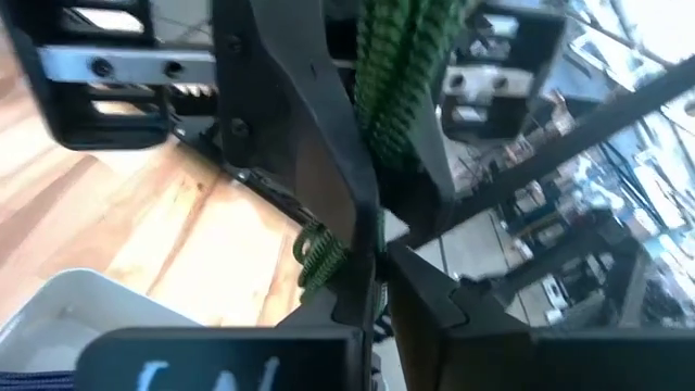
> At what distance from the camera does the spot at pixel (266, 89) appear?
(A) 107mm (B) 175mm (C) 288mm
A
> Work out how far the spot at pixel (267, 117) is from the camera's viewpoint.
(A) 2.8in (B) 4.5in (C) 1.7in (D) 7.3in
B
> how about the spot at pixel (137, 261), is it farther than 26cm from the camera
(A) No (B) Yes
B
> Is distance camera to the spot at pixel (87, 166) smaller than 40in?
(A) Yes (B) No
A
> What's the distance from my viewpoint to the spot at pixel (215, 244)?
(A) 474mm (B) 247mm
A
